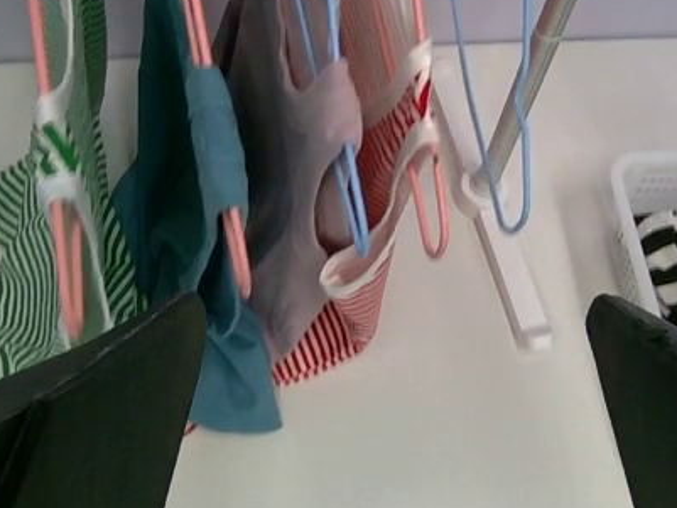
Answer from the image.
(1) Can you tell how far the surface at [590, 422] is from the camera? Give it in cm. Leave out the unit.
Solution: 61.8
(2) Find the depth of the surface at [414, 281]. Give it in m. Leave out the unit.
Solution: 0.671
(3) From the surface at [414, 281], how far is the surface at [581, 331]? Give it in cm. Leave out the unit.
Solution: 18.0
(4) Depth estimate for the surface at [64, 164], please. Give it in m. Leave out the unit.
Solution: 0.291
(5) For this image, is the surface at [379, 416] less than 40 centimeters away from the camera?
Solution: No
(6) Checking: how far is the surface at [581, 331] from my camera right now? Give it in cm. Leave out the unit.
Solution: 65.8
